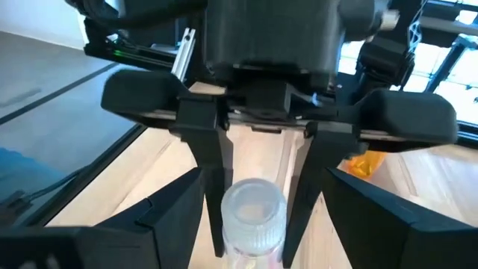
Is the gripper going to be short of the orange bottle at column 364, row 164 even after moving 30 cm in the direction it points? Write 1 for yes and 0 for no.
0
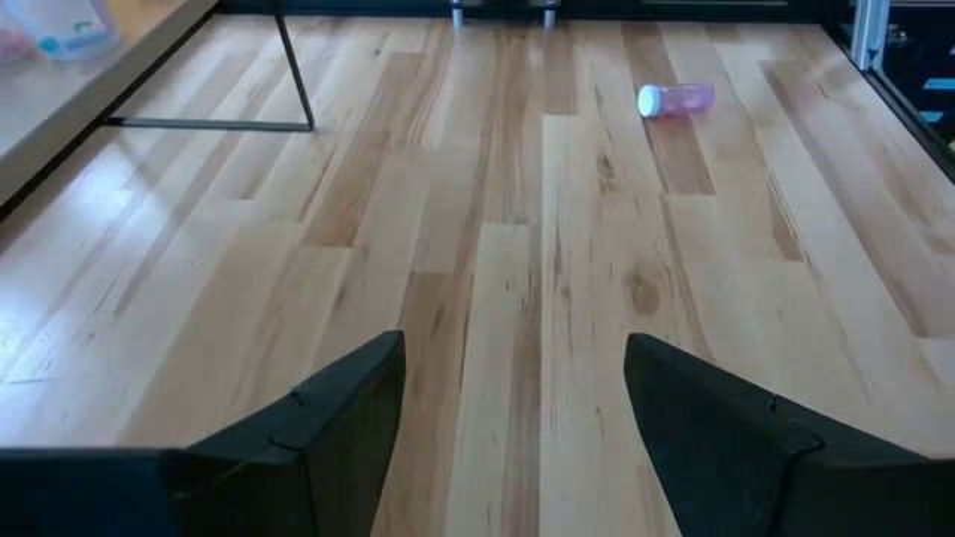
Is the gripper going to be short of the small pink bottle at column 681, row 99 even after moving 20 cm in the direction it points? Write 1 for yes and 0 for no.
1
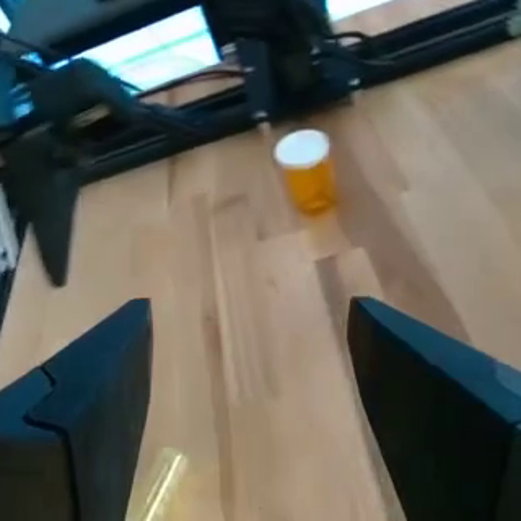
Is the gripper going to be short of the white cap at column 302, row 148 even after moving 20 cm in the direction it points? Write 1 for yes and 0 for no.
1
